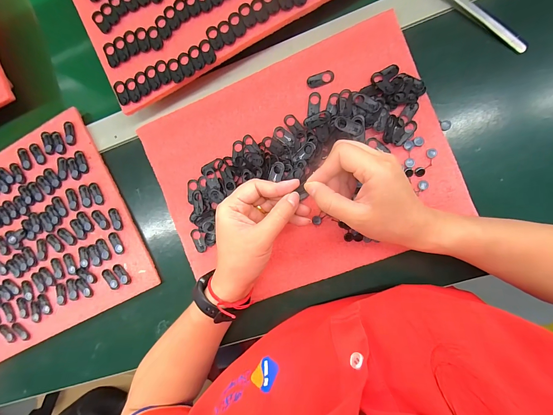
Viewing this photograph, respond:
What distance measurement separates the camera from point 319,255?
31.6 centimetres

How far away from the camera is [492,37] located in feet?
0.959

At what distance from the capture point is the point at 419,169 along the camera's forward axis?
297mm

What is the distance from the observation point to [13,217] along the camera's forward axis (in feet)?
1.208

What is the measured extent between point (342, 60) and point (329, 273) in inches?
9.97

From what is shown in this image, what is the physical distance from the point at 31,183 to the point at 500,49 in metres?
0.618

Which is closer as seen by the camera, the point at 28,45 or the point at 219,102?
the point at 219,102

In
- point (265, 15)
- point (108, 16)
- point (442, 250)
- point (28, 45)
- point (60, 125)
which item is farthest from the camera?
point (28, 45)

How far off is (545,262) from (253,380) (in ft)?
0.921

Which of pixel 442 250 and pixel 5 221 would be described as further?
pixel 5 221

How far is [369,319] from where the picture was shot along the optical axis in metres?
0.229

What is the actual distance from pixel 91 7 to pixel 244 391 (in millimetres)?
454

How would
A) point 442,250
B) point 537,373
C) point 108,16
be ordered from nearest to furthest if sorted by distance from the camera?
point 537,373 → point 442,250 → point 108,16

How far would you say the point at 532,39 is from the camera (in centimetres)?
29.0

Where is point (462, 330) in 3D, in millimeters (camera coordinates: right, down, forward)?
(142, 94, 198)

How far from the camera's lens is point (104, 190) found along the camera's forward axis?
0.351m

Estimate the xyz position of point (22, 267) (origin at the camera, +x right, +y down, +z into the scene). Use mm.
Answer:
(-362, 85, 369)

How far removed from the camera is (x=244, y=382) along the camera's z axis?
0.738 ft

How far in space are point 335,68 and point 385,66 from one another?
0.056 meters

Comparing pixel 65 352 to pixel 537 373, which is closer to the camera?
pixel 537 373

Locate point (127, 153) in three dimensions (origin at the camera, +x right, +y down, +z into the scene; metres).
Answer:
(-0.202, -0.073, 0.351)

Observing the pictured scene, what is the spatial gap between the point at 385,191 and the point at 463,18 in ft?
0.817

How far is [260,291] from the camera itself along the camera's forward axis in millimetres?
324
